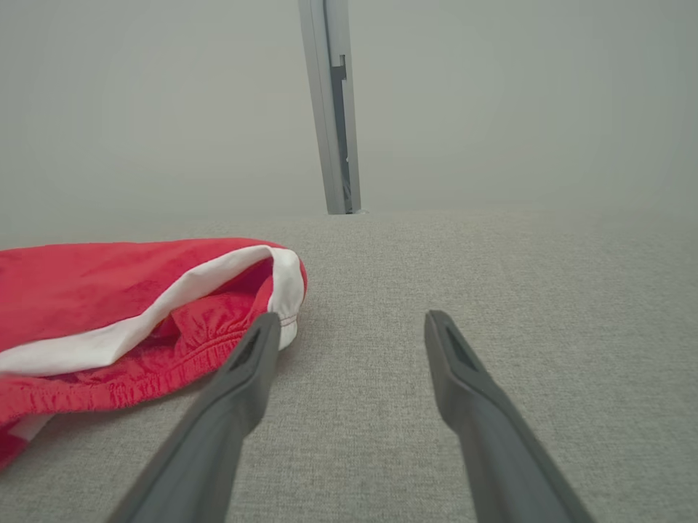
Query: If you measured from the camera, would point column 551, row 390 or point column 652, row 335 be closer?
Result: point column 551, row 390
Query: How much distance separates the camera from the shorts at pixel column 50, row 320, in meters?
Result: about 0.198 m
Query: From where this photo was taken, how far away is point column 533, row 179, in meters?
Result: about 0.655 m
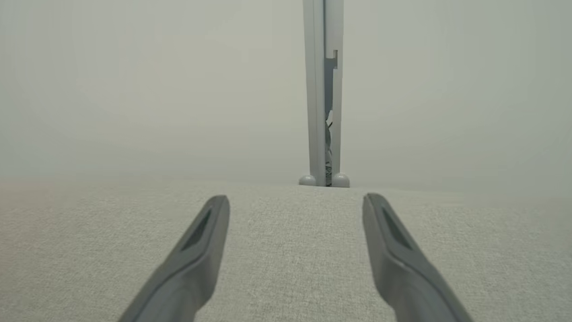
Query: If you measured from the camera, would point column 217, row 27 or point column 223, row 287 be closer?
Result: point column 223, row 287
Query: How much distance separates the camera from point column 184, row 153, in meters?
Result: about 0.777 m
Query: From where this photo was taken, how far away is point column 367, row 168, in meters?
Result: about 0.719 m
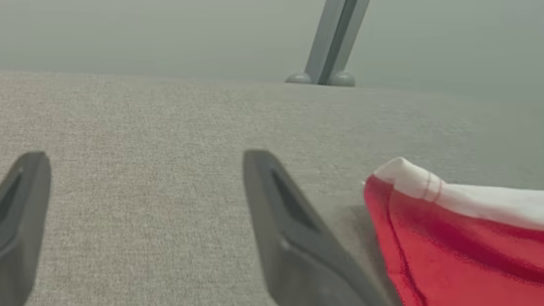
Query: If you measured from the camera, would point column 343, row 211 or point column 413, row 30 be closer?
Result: point column 343, row 211
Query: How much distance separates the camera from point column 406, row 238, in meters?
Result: about 0.245 m
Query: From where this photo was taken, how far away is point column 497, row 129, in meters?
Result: about 0.419 m
